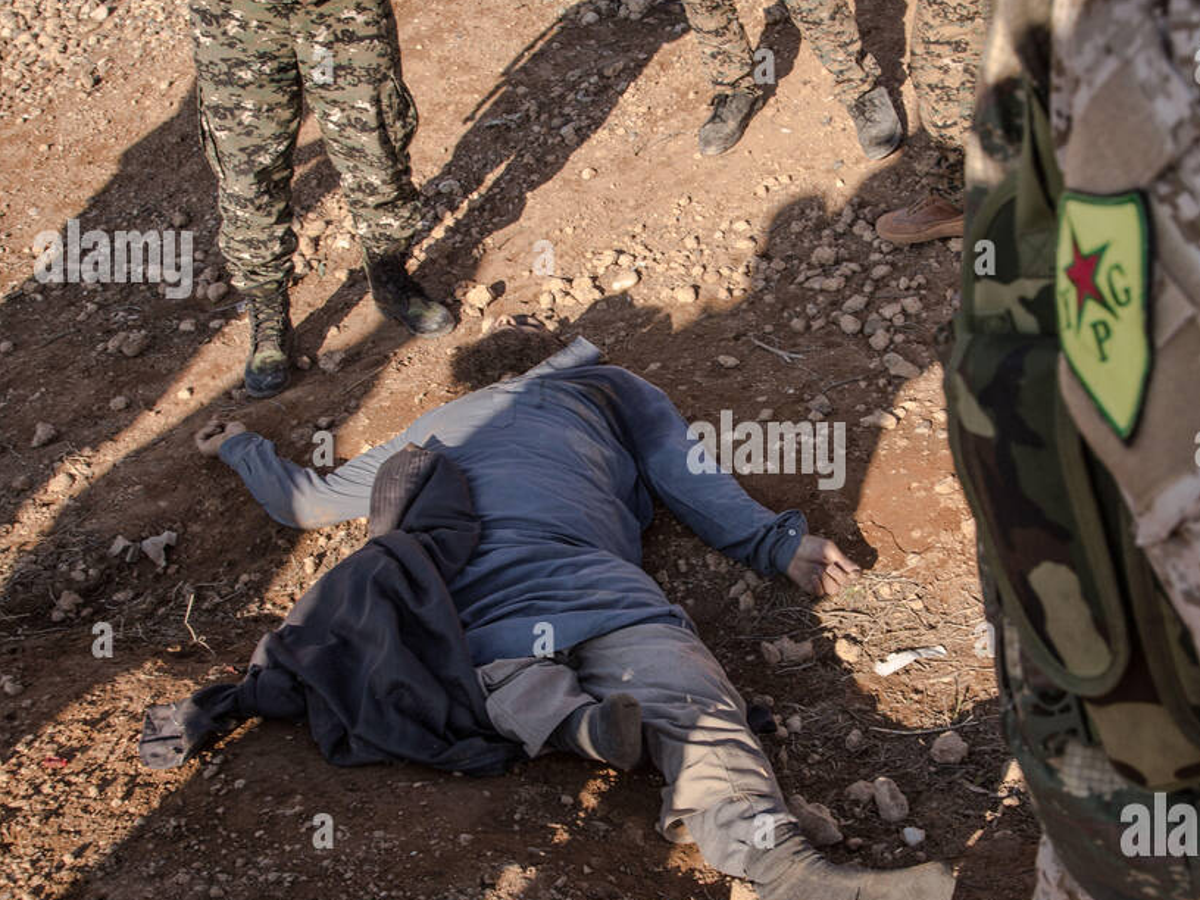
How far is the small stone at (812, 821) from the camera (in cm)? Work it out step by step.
Edges: (796, 794), (833, 846)
Real size ≈ 13.7 cm
Size in the image = √((833 − 796)² + (846 − 794)²) = 64 px
Focal length ≈ 1300 px
Distance from the camera = focal length × real size ÷ size in the image = 1300 × 13.7 ÷ 64 = 278.3 cm
